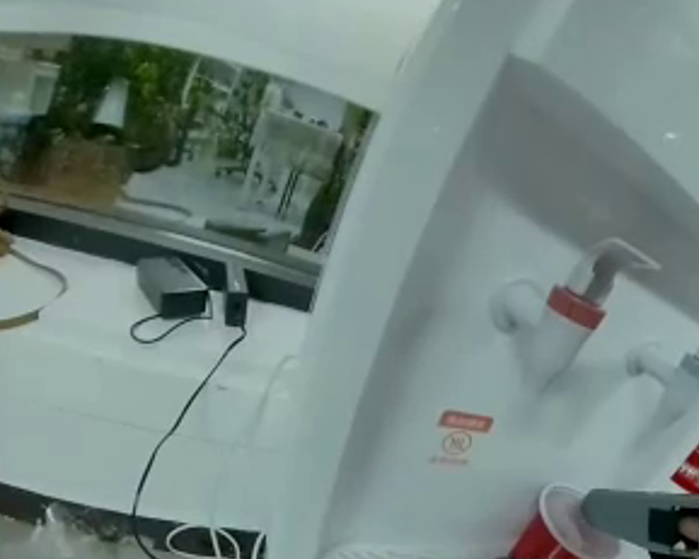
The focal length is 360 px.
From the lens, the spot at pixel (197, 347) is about 55.4 centimeters away.
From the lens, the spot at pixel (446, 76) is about 11.7 centimeters away.
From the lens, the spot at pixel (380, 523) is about 21.7 centimeters away.
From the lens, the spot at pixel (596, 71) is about 11.0 centimeters away.
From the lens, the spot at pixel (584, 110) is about 11.7 centimeters away.
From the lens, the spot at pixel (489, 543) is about 22.6 centimeters away.
